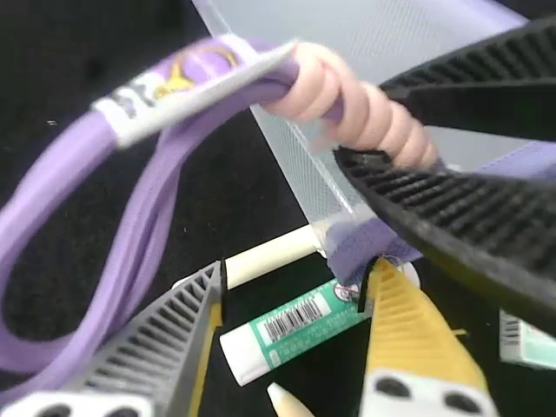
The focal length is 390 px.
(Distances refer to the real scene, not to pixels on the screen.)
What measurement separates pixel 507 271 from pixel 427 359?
27 millimetres

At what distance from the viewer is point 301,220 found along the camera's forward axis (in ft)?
0.682

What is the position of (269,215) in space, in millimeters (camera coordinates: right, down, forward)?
(-4, 4, 208)

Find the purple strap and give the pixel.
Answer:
(131,201)

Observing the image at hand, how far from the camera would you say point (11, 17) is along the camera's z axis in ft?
0.910

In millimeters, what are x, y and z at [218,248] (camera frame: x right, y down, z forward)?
(-31, 20, 203)

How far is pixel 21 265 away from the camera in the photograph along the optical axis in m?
0.200

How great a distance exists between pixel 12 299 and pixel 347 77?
19.0 cm

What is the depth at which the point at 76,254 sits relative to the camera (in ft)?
0.661

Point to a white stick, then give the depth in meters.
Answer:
[267,254], 0.190 meters

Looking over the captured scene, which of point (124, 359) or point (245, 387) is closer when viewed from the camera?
point (124, 359)

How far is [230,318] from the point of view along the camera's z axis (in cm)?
18.9

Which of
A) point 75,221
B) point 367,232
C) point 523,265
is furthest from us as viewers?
point 75,221

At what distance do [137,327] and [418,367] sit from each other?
64 millimetres

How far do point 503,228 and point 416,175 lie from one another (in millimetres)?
28

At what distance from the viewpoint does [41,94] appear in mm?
250

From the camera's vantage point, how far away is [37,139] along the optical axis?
23.5 cm

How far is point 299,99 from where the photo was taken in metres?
0.104

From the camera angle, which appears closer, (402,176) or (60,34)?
(402,176)
